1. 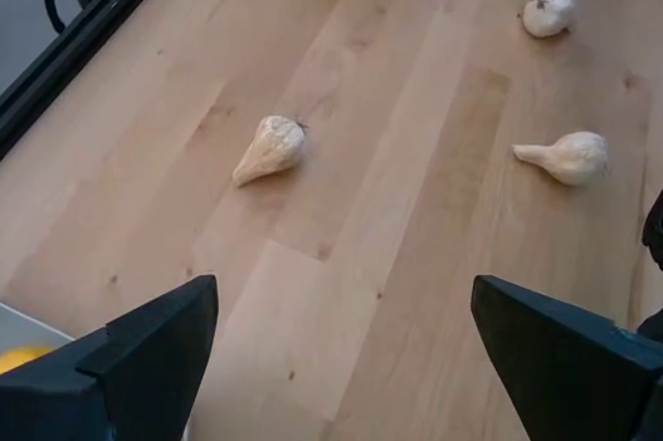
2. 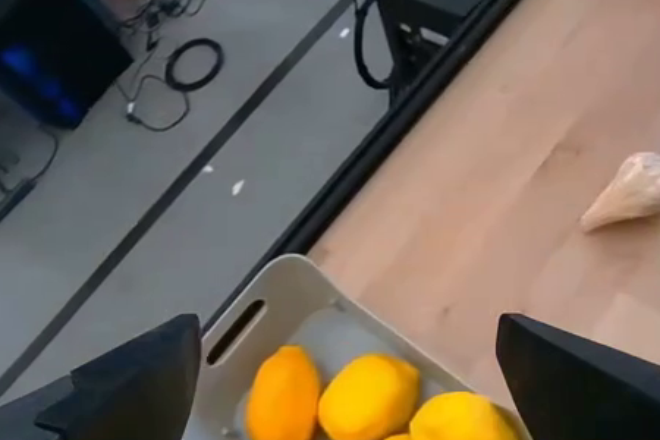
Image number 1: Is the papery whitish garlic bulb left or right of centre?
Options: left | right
right
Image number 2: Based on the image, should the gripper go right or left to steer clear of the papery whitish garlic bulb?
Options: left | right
left
